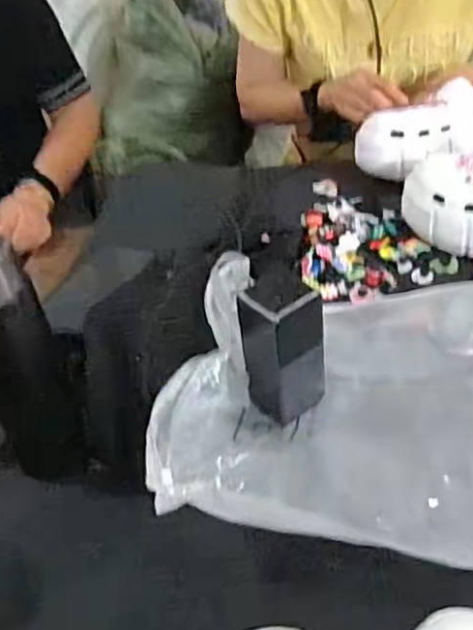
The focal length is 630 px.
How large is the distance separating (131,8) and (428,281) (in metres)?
1.701

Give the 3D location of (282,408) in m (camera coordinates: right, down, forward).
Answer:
(0.043, 0.081, 0.542)

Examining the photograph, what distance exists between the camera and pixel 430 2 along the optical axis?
0.857 meters

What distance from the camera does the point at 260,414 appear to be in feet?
1.865

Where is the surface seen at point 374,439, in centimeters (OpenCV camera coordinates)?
(11.7, 10.4, 51.3)

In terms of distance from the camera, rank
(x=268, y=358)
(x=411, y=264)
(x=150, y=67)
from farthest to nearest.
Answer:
(x=150, y=67)
(x=411, y=264)
(x=268, y=358)

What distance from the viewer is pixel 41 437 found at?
1.707 ft

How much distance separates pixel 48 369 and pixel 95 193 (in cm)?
88.0

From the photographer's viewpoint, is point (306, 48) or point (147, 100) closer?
point (306, 48)

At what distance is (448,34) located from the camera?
2.864 ft

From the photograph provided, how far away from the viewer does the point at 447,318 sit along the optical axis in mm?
604

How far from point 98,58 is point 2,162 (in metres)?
1.293

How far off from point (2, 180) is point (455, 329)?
842 mm

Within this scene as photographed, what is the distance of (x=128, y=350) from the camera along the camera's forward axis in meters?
0.565

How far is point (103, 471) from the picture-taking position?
0.522m

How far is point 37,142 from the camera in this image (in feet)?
3.724

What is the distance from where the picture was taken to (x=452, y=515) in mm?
438

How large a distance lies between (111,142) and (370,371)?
3.112ft

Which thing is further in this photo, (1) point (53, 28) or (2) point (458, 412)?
(1) point (53, 28)

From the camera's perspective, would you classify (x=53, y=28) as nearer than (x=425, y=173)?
No

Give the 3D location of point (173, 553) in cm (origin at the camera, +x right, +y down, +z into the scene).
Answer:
(-4.4, 18.1, 49.0)

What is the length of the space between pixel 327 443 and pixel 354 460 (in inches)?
1.22

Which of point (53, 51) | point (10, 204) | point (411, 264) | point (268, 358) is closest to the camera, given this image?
point (268, 358)
